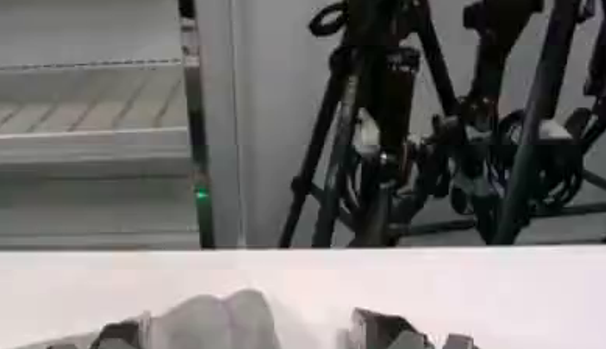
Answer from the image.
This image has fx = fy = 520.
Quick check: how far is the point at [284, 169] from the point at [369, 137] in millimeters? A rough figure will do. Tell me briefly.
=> 393mm
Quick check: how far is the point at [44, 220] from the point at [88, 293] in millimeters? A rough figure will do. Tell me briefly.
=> 920mm
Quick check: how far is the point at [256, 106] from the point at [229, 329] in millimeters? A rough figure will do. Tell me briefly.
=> 878mm
